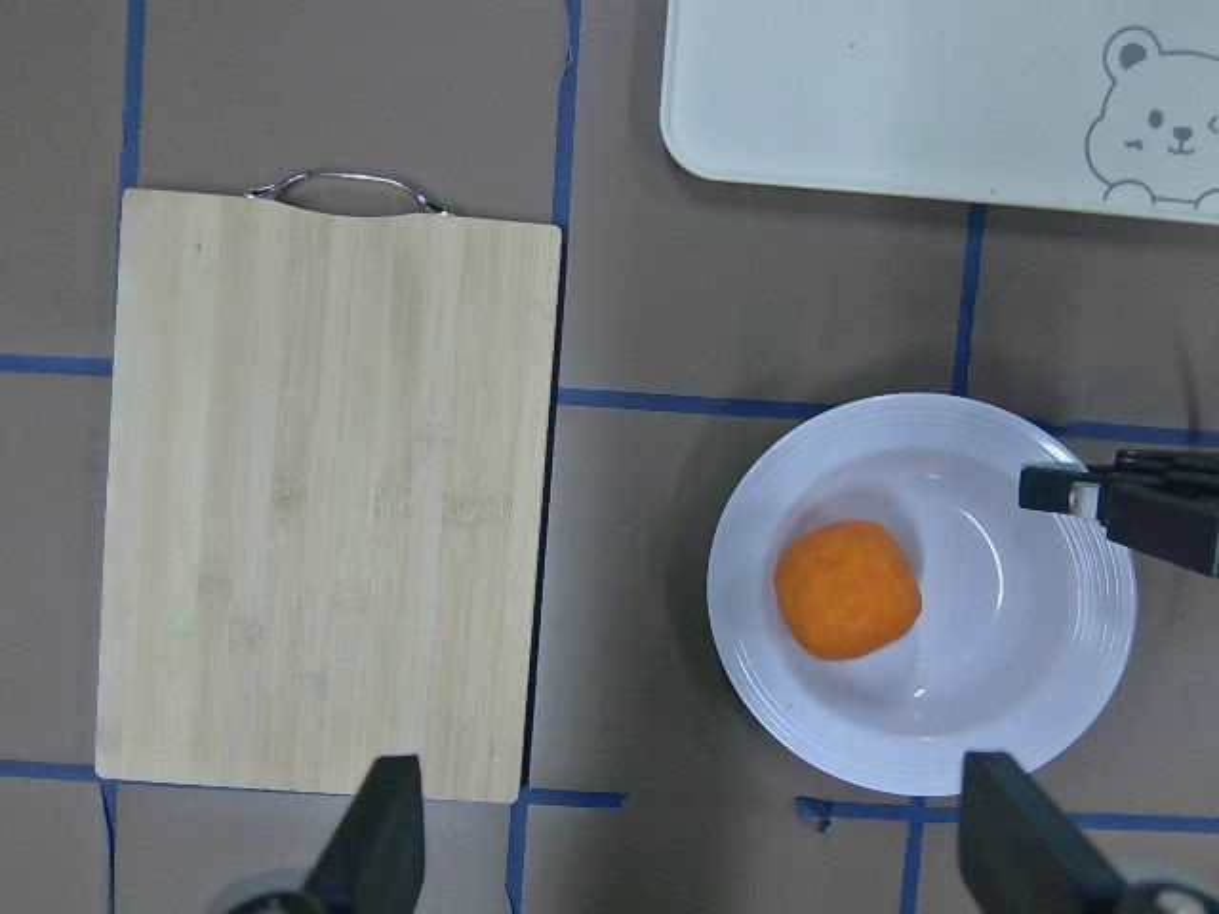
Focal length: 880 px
The picture puts the orange near column 848, row 595 at a depth of 0.470 m.
The real width of the orange near column 848, row 595 is roughly 0.075 m.
The depth of the plate near column 1010, row 665 is 0.518 m.
